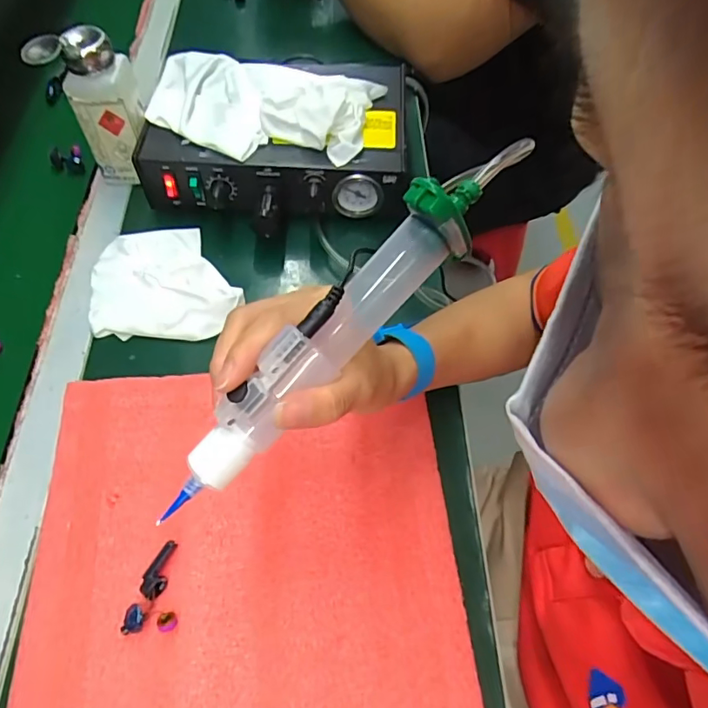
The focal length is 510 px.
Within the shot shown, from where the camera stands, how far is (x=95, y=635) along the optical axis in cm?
28.8

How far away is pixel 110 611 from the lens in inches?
11.59

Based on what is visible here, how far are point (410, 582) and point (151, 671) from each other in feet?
0.532

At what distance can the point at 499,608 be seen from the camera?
0.393 metres

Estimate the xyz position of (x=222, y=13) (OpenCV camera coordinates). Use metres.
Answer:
(-0.175, -0.446, 0.683)

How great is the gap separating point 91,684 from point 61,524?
9.9 centimetres

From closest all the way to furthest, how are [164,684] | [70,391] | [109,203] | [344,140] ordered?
[164,684]
[70,391]
[344,140]
[109,203]

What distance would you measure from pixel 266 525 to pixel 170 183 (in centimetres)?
30.8

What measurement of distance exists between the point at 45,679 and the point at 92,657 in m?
0.027

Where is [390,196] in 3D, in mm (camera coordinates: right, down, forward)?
(30, -138, 460)

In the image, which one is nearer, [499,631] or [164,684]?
[164,684]

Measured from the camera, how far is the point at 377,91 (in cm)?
48.3

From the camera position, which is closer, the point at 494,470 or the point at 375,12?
the point at 494,470

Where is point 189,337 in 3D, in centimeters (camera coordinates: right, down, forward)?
(-13.5, -1.3, 41.0)

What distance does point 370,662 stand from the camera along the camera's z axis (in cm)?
29.3

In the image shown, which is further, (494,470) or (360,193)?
(494,470)

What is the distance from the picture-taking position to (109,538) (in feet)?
1.044

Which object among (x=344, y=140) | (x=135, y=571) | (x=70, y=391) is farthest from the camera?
(x=344, y=140)

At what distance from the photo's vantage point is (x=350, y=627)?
11.90 inches

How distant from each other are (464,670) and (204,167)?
16.50 inches

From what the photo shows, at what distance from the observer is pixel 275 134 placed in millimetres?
445

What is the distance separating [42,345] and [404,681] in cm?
35.9

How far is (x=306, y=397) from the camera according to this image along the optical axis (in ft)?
0.717
